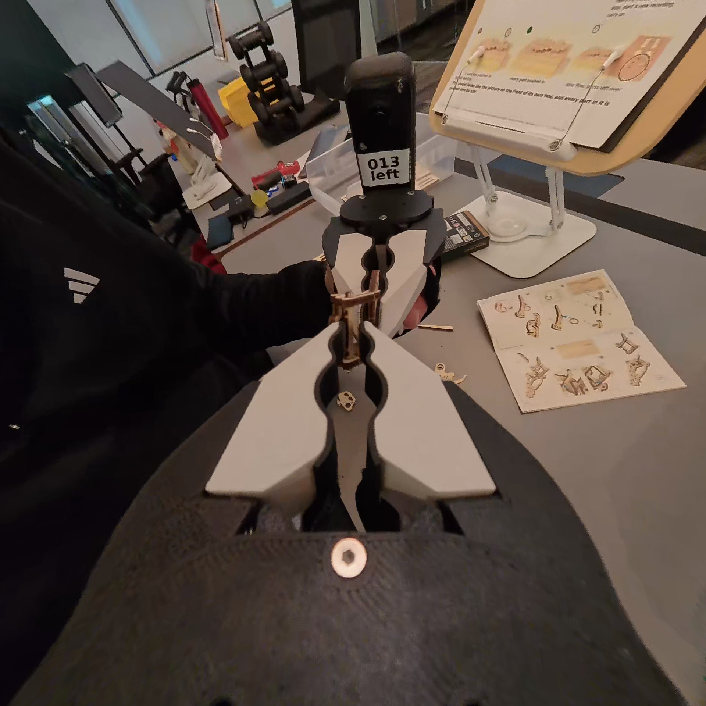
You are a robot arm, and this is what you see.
distance from camera to the grey table at (573, 477): 30 cm
camera-to-spot at (186, 7) distance: 341 cm
the spot at (680, 364) camera depth: 33 cm
estimated 3D distance, the grey table at (573, 477) to the spot at (353, 511): 23 cm
front-most of the spot at (353, 511), the spot at (114, 131): The spot at (353, 511)
foreground pick, the spot at (325, 56) vs the spot at (538, 4): The spot at (538, 4)
distance from the spot at (23, 103) to the spot at (114, 131): 138 cm
